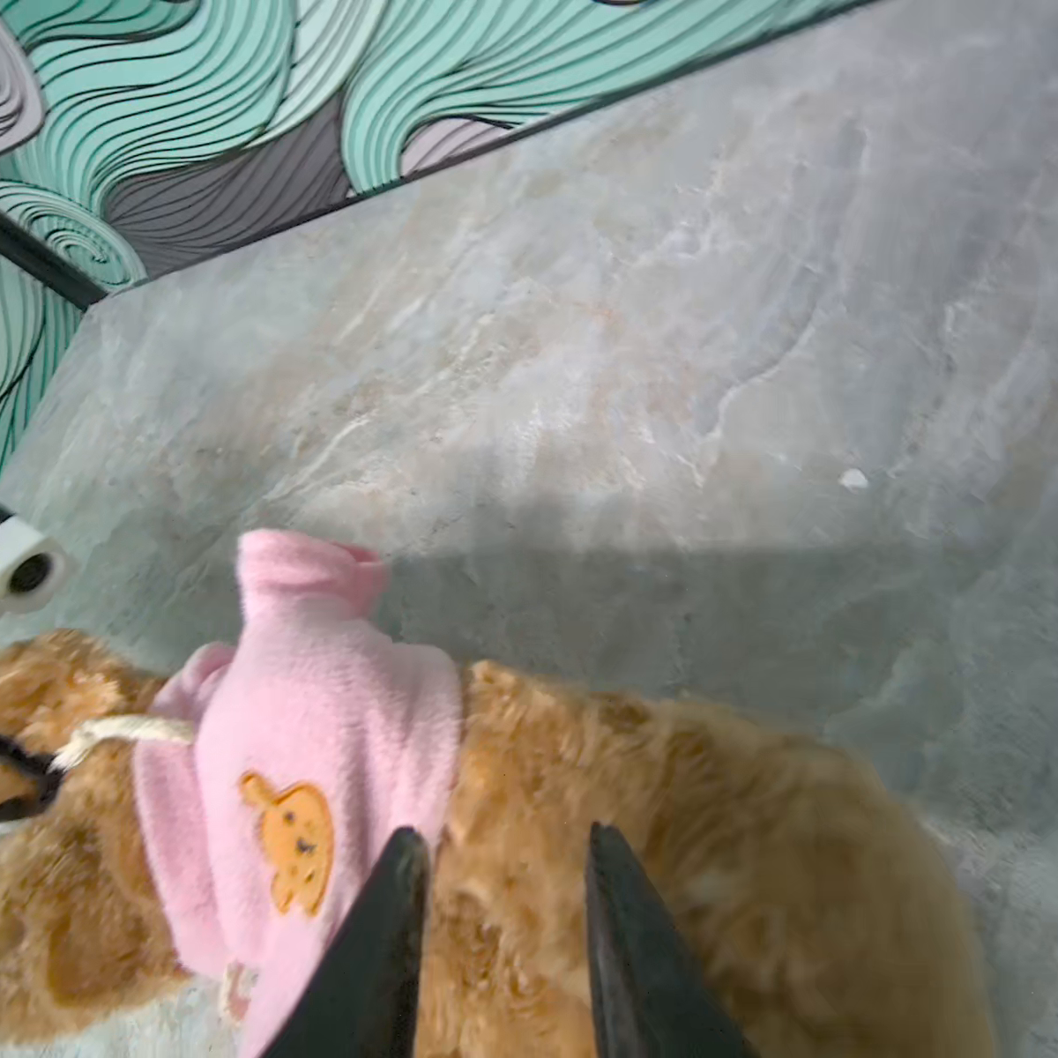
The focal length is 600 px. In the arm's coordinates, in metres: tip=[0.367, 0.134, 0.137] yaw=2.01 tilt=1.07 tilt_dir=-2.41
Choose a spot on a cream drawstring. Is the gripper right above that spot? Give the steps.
Cream drawstring: at (138, 729)
Where the gripper would land: (680, 875)
Gap right in the picture ≈ -0.147 m
Gap up in the picture ≈ 0.040 m
Picture right, in the arm's axes = (cos(yaw), sin(yaw)) = (cos(2.01), sin(2.01)) = (-0.425, 0.905)
Picture up, in the arm's axes = (-sin(yaw), cos(yaw)) = (-0.905, -0.425)
Move = gap right · picture right + gap up · picture up = -0.147 · (-0.425, 0.905) + 0.040 · (-0.905, -0.425) = (0.026, -0.150) m
Target = tip + move = (0.367, 0.134) + (0.026, -0.150) = (0.393, -0.016) m
Distance to move = √(0.026² + (-0.150)²) = 0.152 m
Lined up (within 0.02 m)? 0.152 ≥ 0.02, so no
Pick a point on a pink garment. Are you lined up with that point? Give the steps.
Pink garment: at (321, 707)
Where the gripper would land: (680, 875)
Gap right in the picture ≈ -0.064 m
Gap up in the picture ≈ 0.036 m
Picture right, in the arm's axes = (cos(yaw), sin(yaw)) = (cos(2.01), sin(2.01)) = (-0.425, 0.905)
Picture up, in the arm's axes = (-sin(yaw), cos(yaw)) = (-0.905, -0.425)
Move = gap right · picture right + gap up · picture up = -0.064 · (-0.425, 0.905) + 0.036 · (-0.905, -0.425) = (-0.005, -0.073) m
Target = tip + move = (0.367, 0.134) + (-0.005, -0.073) = (0.362, 0.061) m
Distance to move = √((-0.005)² + (-0.073)²) = 0.073 m
Lined up (within 0.02 m)? 0.073 ≥ 0.02, so no
